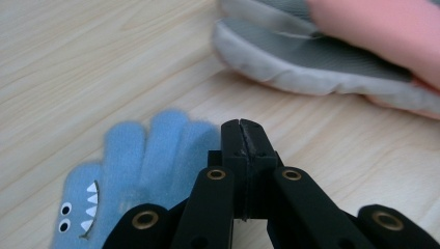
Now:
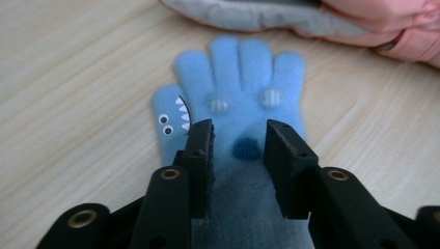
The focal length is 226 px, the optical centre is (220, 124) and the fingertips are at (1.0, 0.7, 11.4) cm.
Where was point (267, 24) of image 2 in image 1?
[340, 91]
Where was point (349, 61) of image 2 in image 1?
[428, 135]
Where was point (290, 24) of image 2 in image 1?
[368, 94]
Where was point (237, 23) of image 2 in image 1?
[308, 89]
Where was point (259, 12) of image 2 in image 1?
[338, 82]
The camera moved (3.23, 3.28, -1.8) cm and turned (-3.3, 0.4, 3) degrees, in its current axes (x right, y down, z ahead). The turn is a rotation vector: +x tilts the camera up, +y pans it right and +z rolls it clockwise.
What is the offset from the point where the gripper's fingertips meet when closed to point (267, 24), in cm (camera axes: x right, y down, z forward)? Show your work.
Match in image 1: (340, 91)
Lens distortion: small
With the camera's turn undone = (340, 91) rotated by (3.3, -0.4, -3) degrees = (337, 71)
Parallax in x = 337 - 267 = 70 px
Pixels from centre = 337 - 220 = 117 px
Depth = (focal length · move right - pixels from centre · move ahead) / parallax = (226 · 3.23 - 117 · (-1.8)) / 70 = (729.98 - (-210.6)) / 70 = 940.58 / 70 = 13.4 cm
Right of the camera = (x - centre x) · depth / focal length = (267 - 220) · 13.4 / 226 = 2.8 cm
Down from the camera = (y - centre y) · depth / focal length = (24 - 124) · 13.4 / 226 = -5.9 cm
Offset = (right, down, depth) - fingertips = (2.8, -5.9, 13.4) - (1.0, 0.7, 11.4) = (1.8, -6.6, 2.0) cm
Between the fingers? no
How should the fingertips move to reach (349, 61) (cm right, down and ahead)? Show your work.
Match in image 1: (428, 135)
Lens distortion: small
With the camera's turn undone = (428, 135) rotated by (3.3, -0.4, -3) degrees = (425, 111)
Parallax in x = 425 - 349 = 76 px
Pixels from centre = 425 - 220 = 205 px
Depth = (focal length · move right - pixels from centre · move ahead) / parallax = (226 · 3.23 - 205 · (-1.8)) / 76 = (729.98 - (-369)) / 76 = 1098.98 / 76 = 14.5 cm
Right of the camera = (x - centre x) · depth / focal length = (349 - 220) · 14.5 / 226 = 8.3 cm
Down from the camera = (y - centre y) · depth / focal length = (61 - 124) · 14.5 / 226 = -4.0 cm
Offset = (right, down, depth) - fingertips = (8.3, -4.0, 14.5) - (1.0, 0.7, 11.4) = (7.3, -4.7, 3.1) cm
Between the fingers? no
